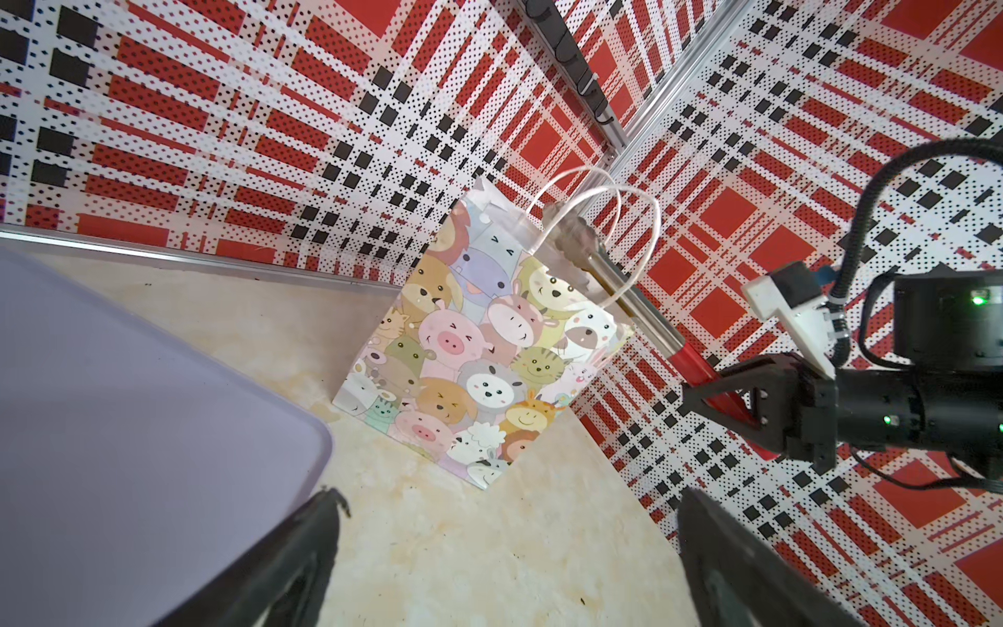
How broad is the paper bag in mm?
210 mm
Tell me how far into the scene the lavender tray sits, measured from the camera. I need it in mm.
273 mm
